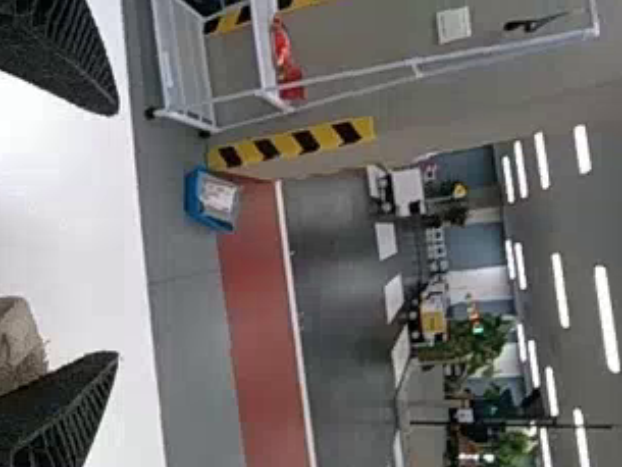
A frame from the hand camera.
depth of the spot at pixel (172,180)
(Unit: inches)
71.1 in.

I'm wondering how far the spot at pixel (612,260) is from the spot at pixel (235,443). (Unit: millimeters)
4798 mm.

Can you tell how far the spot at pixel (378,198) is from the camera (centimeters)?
691.4 cm.

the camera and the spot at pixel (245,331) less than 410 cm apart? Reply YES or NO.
YES.

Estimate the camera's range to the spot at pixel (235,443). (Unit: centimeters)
201.9 cm.

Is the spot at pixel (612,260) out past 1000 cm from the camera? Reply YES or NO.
NO.

